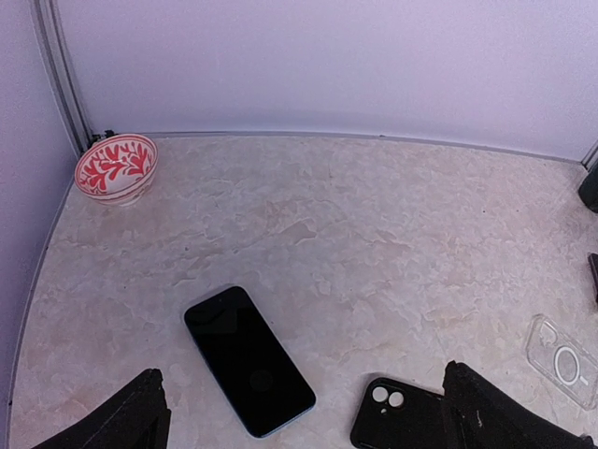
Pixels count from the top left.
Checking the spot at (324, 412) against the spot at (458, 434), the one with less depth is the spot at (458, 434).
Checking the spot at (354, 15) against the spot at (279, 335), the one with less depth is the spot at (279, 335).
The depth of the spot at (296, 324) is 33 centimetres.
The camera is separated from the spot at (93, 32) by 36 centimetres.
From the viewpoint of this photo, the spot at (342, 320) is 34 centimetres away.
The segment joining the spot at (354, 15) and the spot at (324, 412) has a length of 49 centimetres.
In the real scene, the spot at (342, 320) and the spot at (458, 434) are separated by 26 centimetres, point to point.
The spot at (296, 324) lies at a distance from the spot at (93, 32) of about 48 centimetres.
